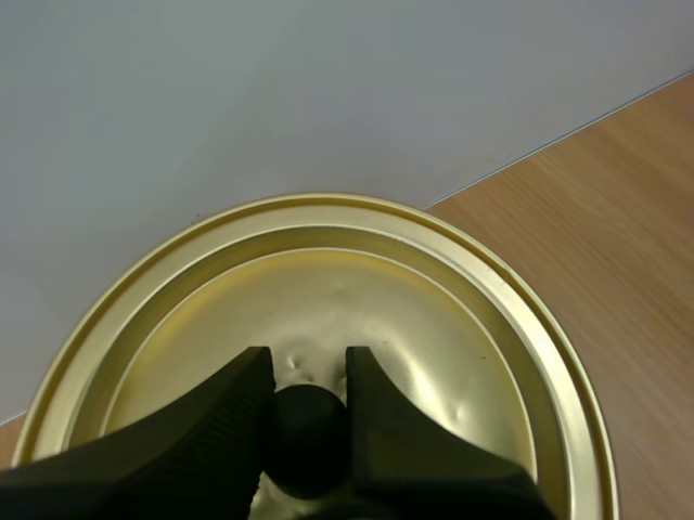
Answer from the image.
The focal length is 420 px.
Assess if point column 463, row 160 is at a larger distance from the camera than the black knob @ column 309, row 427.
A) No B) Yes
B)

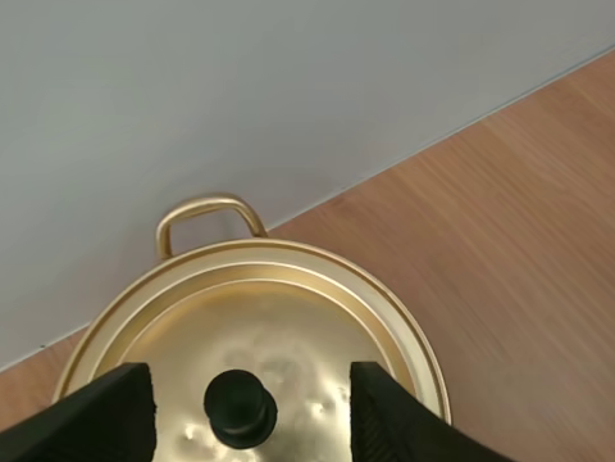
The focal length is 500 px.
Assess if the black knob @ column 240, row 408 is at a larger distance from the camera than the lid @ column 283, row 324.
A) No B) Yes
A)

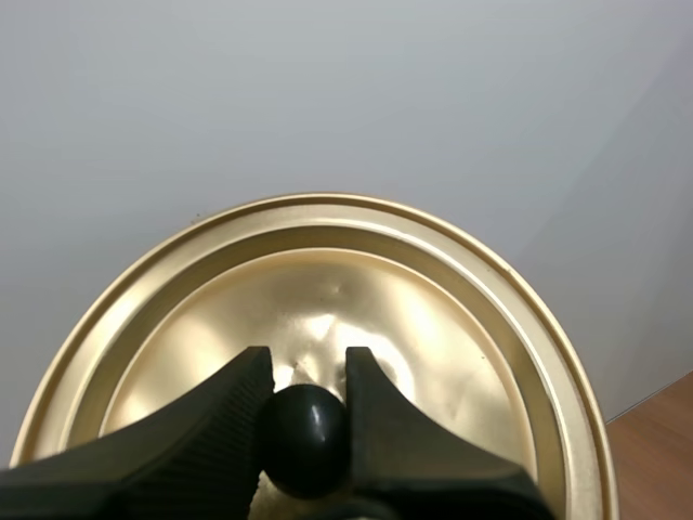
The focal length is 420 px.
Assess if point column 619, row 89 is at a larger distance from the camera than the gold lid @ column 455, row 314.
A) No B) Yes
B)

